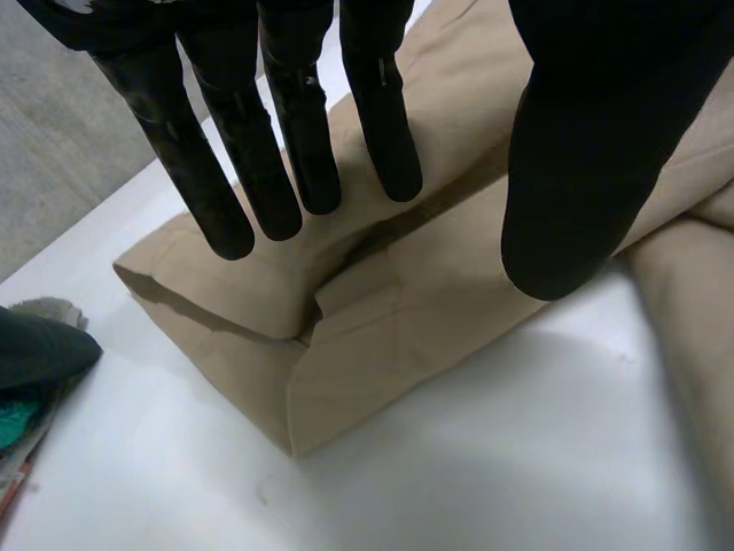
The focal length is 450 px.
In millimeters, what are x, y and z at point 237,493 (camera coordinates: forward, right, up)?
(146, -42, -70)

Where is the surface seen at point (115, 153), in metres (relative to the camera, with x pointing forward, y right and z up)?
(0.570, -0.322, 0.161)

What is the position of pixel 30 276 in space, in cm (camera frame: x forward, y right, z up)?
(45.8, -34.7, 0.3)

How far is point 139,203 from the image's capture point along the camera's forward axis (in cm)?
46.0

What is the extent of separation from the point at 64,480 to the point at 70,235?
0.408 metres

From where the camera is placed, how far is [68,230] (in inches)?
21.20

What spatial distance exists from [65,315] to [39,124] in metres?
0.361

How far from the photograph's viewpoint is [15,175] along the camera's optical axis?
0.499m

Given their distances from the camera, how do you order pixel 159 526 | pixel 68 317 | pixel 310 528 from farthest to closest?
pixel 68 317
pixel 159 526
pixel 310 528

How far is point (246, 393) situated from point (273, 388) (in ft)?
0.041

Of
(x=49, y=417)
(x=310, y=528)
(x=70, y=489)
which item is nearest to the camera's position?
(x=310, y=528)

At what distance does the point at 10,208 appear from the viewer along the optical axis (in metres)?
0.499

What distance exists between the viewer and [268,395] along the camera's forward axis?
0.170 metres

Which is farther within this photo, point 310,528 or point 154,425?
point 154,425

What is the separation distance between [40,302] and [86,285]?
0.220ft

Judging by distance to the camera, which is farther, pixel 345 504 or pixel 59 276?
pixel 59 276

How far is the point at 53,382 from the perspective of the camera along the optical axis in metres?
0.224

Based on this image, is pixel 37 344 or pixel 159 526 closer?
pixel 159 526

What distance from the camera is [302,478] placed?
0.464 feet

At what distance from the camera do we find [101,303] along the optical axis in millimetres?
305

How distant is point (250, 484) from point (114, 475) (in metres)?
0.070

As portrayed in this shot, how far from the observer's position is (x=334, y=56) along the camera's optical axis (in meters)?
0.531
